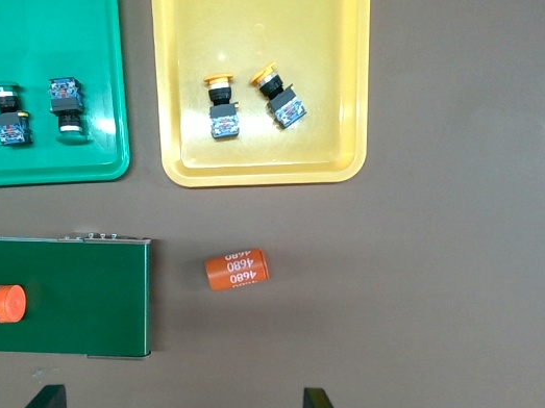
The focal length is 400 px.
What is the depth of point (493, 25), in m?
0.511
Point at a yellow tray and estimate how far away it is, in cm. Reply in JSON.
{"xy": [315, 39], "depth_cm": 51.7}
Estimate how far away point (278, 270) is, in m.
0.574
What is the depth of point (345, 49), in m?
0.515
